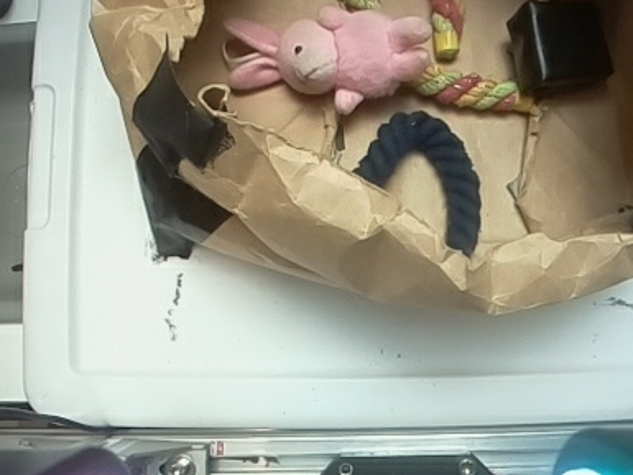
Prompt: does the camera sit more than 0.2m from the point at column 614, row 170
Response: yes

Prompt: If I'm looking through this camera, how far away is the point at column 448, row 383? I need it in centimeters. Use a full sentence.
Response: The distance between the lens and the point at column 448, row 383 is 27.4cm.

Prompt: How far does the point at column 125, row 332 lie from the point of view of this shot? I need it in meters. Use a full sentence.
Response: The range from the camera to the point at column 125, row 332 is 0.286m.

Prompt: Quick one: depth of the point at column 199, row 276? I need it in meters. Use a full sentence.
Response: The estimated depth of the point at column 199, row 276 from the camera is 0.289m.

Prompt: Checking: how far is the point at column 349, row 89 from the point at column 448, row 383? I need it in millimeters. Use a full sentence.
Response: The actual distance between the point at column 349, row 89 and the point at column 448, row 383 is close to 158mm.

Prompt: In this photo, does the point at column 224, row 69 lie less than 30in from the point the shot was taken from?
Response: yes

